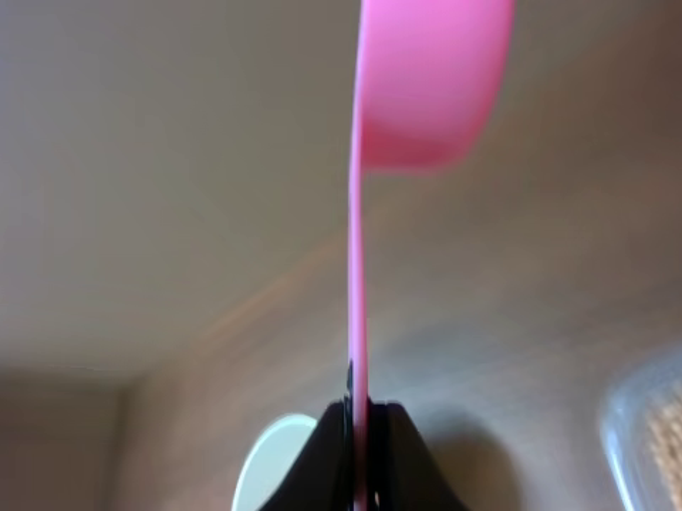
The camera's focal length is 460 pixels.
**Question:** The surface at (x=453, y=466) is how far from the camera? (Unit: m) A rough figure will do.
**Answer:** about 0.37 metres

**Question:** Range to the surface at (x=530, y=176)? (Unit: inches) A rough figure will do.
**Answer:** about 16 inches

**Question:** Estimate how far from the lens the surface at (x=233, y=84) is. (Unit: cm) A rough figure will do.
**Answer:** about 41 centimetres

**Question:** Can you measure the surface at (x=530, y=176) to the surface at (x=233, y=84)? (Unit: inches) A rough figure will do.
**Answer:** about 11 inches

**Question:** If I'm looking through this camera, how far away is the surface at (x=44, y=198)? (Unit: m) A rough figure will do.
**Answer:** about 0.52 metres

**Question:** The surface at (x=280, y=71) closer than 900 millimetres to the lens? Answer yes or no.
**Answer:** yes

